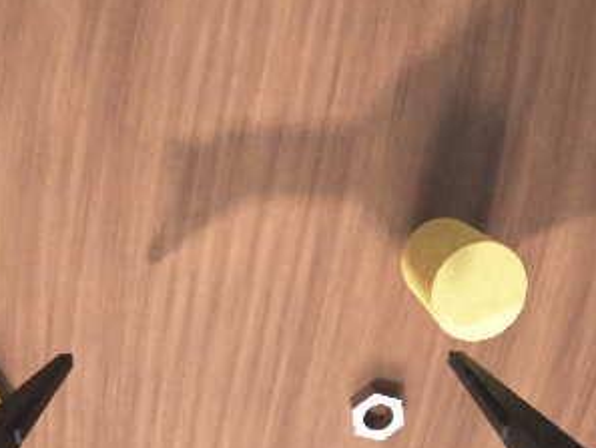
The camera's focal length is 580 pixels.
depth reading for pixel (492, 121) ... 210 mm
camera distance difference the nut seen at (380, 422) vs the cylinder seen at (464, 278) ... 50 mm
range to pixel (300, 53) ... 202 mm
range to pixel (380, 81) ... 205 mm
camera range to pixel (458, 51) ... 204 mm
